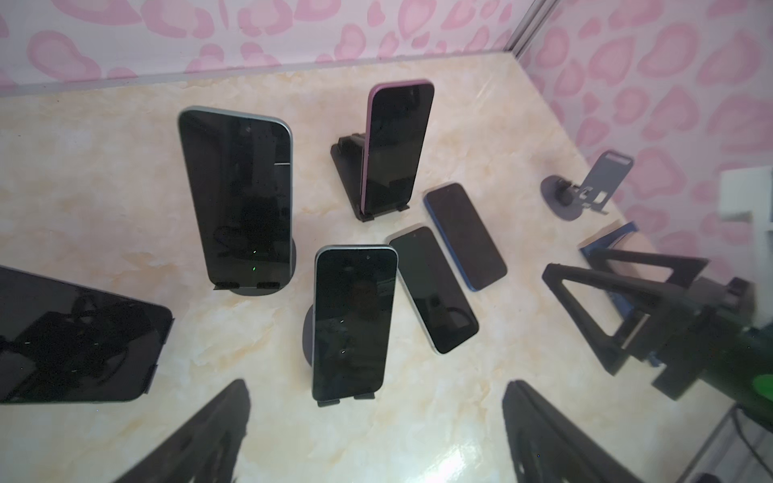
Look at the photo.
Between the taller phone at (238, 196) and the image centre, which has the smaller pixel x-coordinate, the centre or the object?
the object
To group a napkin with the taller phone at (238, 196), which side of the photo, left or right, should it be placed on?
left
